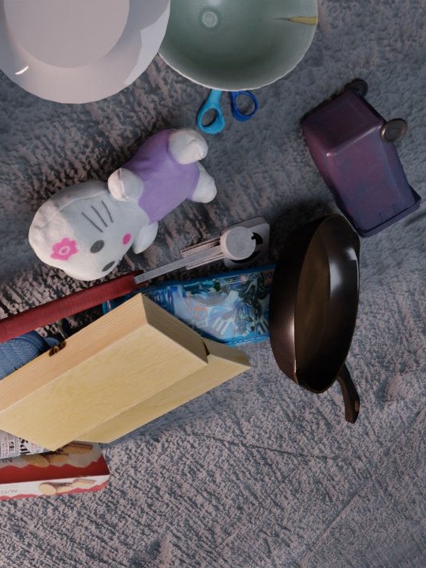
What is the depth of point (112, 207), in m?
0.734
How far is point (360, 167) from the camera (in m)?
0.806
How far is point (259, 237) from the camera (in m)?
0.918
